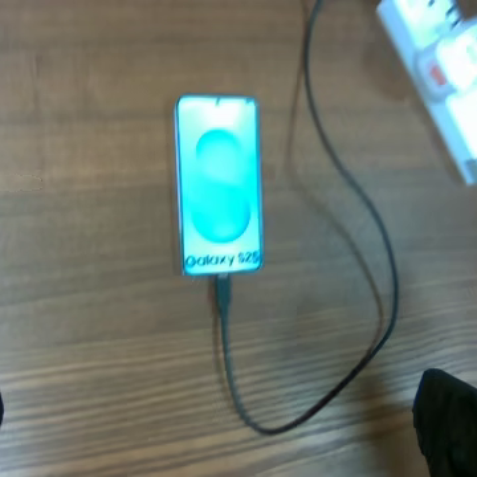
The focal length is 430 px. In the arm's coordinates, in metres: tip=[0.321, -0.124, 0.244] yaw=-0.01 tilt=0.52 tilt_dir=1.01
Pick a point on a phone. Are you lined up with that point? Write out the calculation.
Phone: pixel (216, 119)
Spot straight below the gripper: (119, 275)
Offset right in the picture: about 0.077 m
Offset up in the picture: about 0.127 m
Picture right, in the arm's axes = (cos(yaw), sin(yaw)) = (cos(-0.01), sin(-0.01)) = (1.000, -0.010)
Picture up, in the arm's axes = (-sin(yaw), cos(yaw)) = (0.010, 1.000)
Move = offset right * picture right + offset up * picture up = 0.077 * (1.000, -0.010) + 0.127 * (0.010, 1.000) = (0.078, 0.126) m
New position = tip + move = (0.321, -0.124) + (0.078, 0.126) = (0.399, 0.002) m
Length of the move = sqrt(0.078^2 + 0.126^2) = 0.148 m
Lined up (within 0.02 m)? 0.148 >= 0.02, so no
